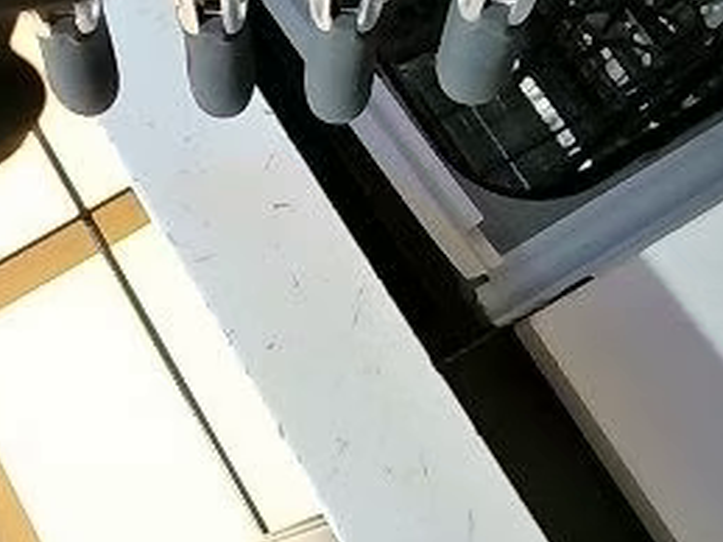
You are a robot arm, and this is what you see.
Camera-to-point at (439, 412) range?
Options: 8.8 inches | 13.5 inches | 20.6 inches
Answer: 8.8 inches
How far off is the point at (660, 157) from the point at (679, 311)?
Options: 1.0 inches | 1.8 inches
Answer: 1.8 inches
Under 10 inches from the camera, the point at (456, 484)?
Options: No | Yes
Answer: Yes
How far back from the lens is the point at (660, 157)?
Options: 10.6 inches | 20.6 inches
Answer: 10.6 inches
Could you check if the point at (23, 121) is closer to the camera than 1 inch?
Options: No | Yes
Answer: No
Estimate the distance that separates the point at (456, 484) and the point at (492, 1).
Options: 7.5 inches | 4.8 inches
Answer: 4.8 inches
